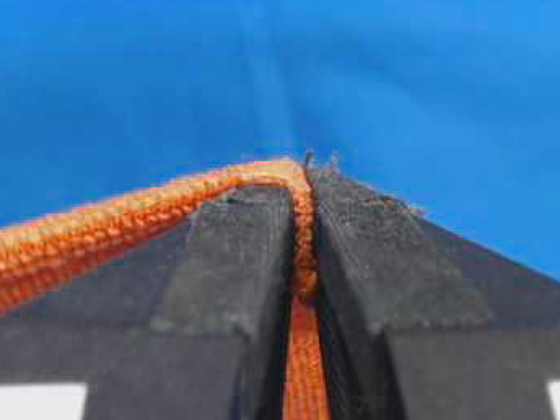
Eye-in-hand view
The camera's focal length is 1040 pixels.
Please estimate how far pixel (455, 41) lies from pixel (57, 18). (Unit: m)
~0.144 metres
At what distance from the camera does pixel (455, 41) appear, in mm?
About 356 millimetres from the camera.
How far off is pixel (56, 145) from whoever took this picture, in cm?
It's about 35.3 centimetres away.
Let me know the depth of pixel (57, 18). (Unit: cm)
Approximately 37.4 centimetres.
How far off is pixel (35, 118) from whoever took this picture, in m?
The depth is 0.358 metres.
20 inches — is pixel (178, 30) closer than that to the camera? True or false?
true
